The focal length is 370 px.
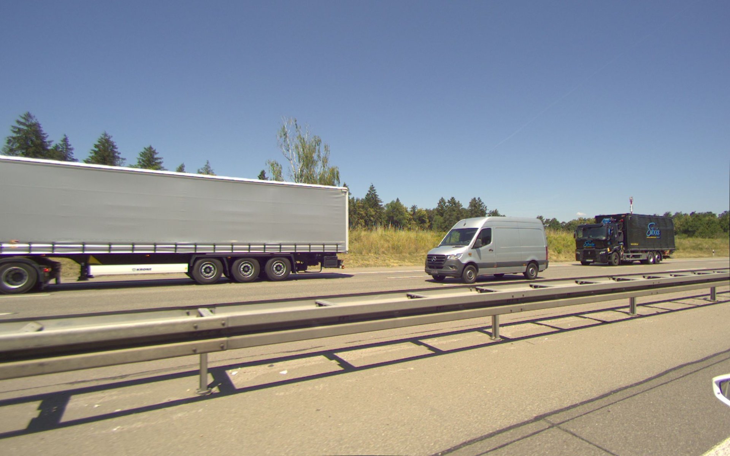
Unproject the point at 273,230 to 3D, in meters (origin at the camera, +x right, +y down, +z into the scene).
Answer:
(-3.86, 0.00, 15.39)

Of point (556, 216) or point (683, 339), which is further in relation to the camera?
point (556, 216)

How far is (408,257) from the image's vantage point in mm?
29125

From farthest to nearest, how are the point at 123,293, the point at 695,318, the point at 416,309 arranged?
the point at 123,293 > the point at 695,318 > the point at 416,309

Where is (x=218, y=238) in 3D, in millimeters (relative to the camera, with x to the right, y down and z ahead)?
(-5653, 266, 14219)

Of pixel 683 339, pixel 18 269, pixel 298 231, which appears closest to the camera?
pixel 683 339

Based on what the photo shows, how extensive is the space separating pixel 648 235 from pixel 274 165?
40.2 meters

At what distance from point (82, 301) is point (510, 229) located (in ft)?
48.1

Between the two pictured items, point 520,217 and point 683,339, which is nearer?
point 683,339

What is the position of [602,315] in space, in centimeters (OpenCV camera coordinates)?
(441, 153, 705)

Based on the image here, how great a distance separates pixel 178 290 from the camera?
36.0 ft

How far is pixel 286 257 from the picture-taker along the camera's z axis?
15.7 meters

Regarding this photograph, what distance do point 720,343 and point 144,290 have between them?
517 inches

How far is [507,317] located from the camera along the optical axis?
6.76 meters

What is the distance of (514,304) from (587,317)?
2570 millimetres

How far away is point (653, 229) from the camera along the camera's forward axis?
32298mm

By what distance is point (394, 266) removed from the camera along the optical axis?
76.2 ft

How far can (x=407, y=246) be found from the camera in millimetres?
30630

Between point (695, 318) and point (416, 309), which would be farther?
point (695, 318)

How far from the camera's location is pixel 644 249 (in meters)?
31.5

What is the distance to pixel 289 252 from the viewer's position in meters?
15.8

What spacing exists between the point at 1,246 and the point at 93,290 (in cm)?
285

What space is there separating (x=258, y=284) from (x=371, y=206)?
6860 mm
